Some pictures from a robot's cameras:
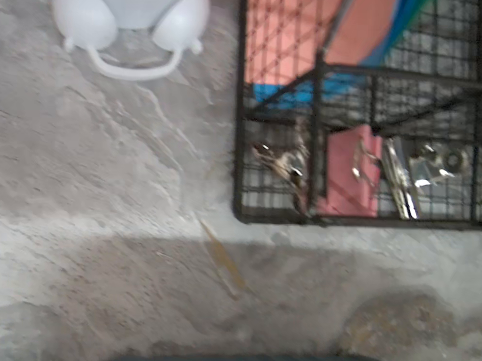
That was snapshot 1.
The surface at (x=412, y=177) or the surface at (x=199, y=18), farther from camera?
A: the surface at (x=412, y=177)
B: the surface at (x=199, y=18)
A
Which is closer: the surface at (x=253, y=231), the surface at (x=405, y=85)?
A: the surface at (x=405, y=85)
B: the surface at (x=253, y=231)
B
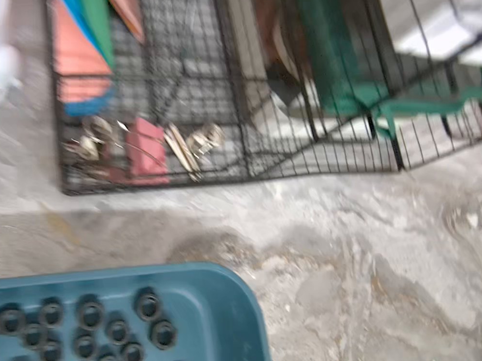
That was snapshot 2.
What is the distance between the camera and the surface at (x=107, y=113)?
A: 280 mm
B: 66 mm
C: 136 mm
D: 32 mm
A
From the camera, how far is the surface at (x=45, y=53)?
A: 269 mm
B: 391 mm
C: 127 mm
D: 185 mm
A
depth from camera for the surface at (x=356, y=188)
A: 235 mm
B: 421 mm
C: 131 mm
B
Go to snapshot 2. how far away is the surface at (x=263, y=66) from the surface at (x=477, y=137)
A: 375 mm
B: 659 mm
A
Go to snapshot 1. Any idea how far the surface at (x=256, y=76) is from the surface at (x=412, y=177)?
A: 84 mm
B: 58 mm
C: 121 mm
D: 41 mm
C
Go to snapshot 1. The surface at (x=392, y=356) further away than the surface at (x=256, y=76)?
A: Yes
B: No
A
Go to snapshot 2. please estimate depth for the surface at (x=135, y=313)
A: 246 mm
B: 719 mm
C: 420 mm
A
